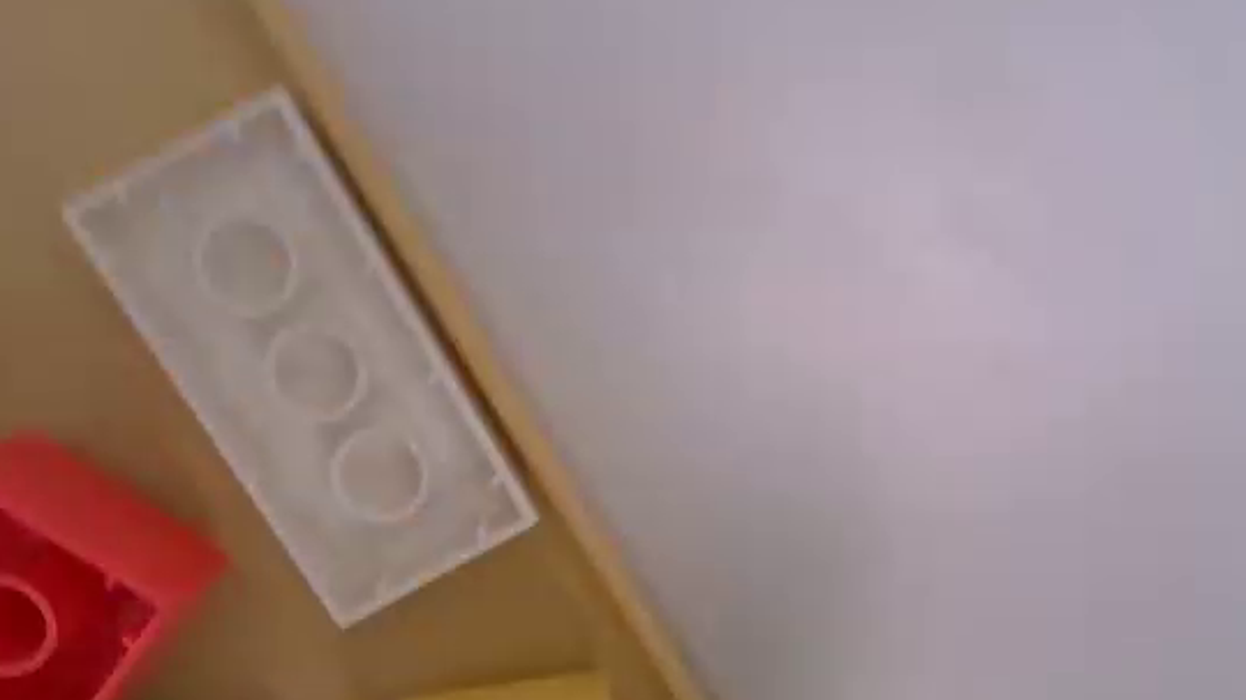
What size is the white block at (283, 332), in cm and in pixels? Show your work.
Actual size: about 6.5 cm
Edges: (171, 148), (432, 576)
Apparent size = sqrt((432 - 171)^2 + (576 - 148)^2) = 501 px
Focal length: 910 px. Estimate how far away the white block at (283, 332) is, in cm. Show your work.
Depth = focal length * actual size / apparent size = 910 * 6.5 / 501 = 11.8 cm
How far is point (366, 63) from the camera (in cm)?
12.6
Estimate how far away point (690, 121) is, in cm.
13.2
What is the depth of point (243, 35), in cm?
12.0
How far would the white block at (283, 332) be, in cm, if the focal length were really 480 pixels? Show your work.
Depth = focal length * actual size / apparent size = 480 * 6.5 / 501 = 6.2 cm
